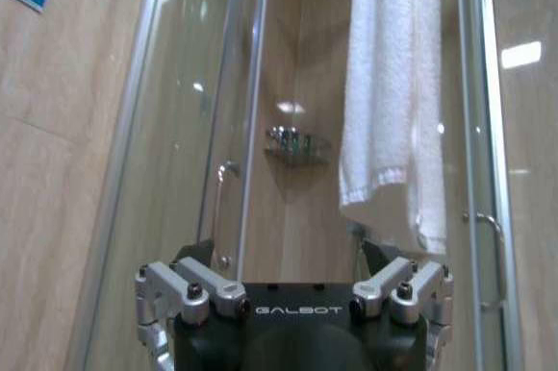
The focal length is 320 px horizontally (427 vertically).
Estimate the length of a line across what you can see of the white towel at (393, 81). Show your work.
True size ~ 14.9 cm
Edges: (346, 81), (439, 81)
Size in pixels = 439 - 346 = 93 px
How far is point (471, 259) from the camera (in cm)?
66.2
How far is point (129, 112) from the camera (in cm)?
89.2
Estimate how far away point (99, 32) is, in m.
0.86
